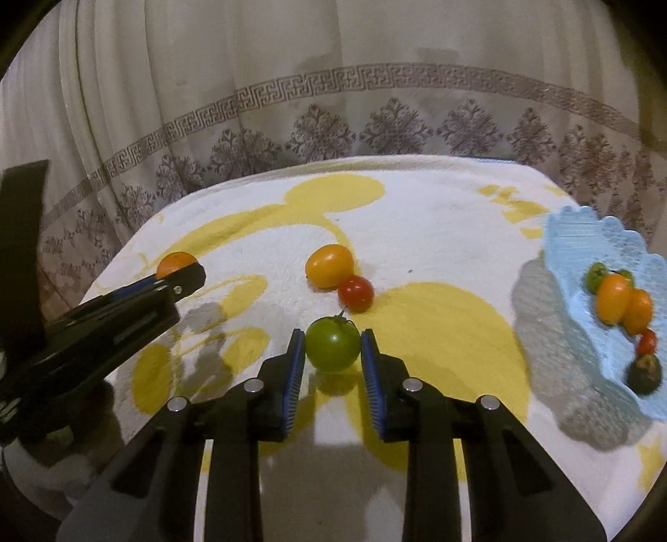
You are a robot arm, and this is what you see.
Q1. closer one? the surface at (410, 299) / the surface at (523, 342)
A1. The surface at (523, 342)

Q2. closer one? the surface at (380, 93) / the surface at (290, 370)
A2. The surface at (290, 370)

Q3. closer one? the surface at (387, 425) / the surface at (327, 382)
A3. The surface at (387, 425)

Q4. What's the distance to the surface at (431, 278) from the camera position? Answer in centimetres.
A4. Roughly 21.0 cm

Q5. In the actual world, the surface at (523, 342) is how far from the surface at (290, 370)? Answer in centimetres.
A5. Roughly 16.5 cm

